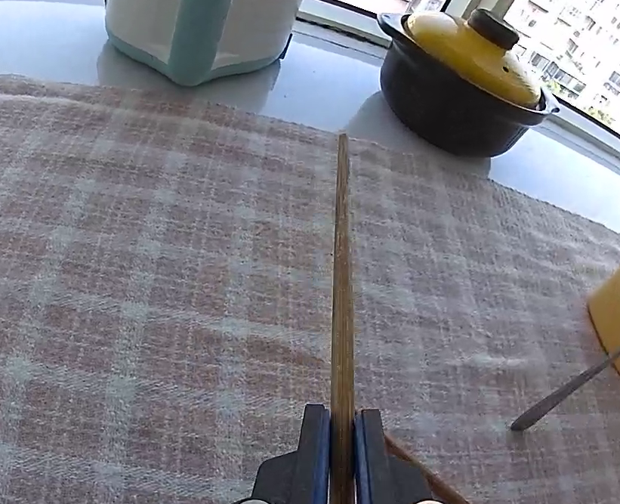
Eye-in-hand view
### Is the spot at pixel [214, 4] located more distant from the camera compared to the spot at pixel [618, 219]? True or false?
False

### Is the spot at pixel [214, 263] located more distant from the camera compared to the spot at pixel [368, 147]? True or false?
False

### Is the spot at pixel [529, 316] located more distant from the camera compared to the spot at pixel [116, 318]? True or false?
True

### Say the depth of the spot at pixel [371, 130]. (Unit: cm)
38.7

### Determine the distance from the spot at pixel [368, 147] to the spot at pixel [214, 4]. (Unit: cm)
16.3

